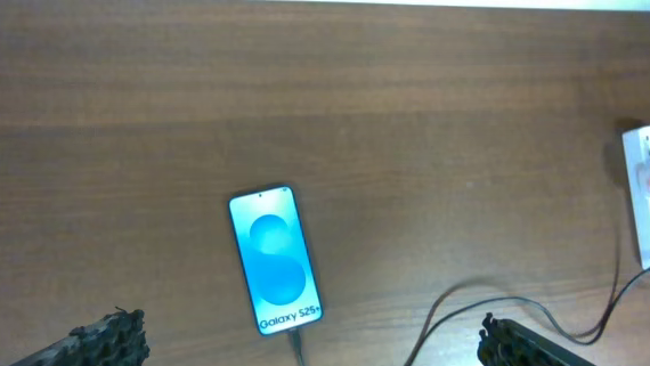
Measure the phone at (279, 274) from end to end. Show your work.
Real size ≈ 15.7 cm
Opposite edges: (259, 192), (292, 328)
Size in pixels = √((292 − 259)² + (328 − 192)²) = 140 px
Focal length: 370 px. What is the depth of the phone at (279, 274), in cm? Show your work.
Distance from the camera = focal length × real size / size in pixels = 370 × 15.7 / 140 = 41.5 cm
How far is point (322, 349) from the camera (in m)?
0.427
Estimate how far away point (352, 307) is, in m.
0.439
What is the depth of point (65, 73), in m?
0.400
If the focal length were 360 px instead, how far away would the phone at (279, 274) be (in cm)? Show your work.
Distance from the camera = focal length × real size / size in pixels = 360 × 15.7 / 140 = 40.4 cm
